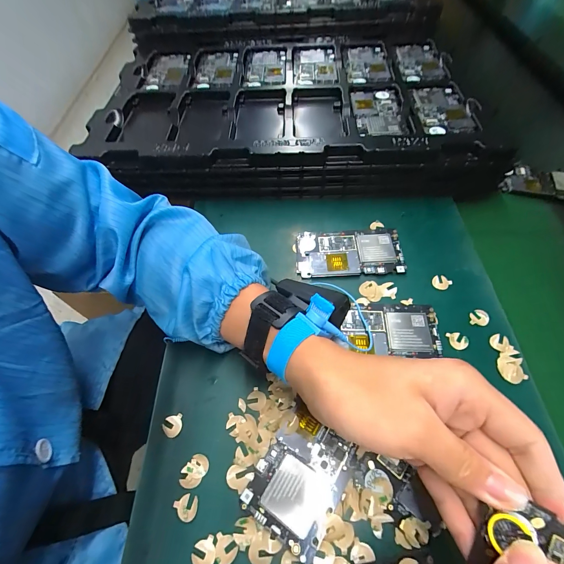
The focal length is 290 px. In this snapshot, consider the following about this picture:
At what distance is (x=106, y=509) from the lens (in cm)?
35.2

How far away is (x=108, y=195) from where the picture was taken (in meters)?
0.27

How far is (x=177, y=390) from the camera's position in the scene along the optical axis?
0.28m

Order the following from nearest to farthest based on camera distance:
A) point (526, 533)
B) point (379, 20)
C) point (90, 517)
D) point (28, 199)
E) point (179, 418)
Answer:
point (526, 533) < point (28, 199) < point (179, 418) < point (90, 517) < point (379, 20)

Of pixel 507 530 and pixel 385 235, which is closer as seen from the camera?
pixel 507 530

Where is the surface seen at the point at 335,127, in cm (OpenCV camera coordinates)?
(7.7, -22.0, 41.4)

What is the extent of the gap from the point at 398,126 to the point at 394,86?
0.11 meters

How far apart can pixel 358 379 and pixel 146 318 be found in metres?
0.39

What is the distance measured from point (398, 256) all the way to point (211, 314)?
0.23 meters

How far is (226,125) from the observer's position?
44.1 centimetres

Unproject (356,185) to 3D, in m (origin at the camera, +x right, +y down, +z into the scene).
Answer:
(0.103, -0.132, 0.399)

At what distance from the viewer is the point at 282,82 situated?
1.521ft

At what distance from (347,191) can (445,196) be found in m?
0.14

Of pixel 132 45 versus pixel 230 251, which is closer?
pixel 230 251

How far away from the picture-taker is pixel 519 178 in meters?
0.43

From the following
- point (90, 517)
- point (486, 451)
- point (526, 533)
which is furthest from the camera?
point (90, 517)

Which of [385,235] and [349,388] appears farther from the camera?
[385,235]

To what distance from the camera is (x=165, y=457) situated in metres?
0.25

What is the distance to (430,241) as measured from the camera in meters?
0.36

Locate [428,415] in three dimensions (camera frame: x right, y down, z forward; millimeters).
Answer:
(81, 74, 158)

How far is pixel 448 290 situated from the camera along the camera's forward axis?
32.7 cm

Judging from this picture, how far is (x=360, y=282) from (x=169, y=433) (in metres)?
0.25

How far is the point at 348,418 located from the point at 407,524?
0.13 meters
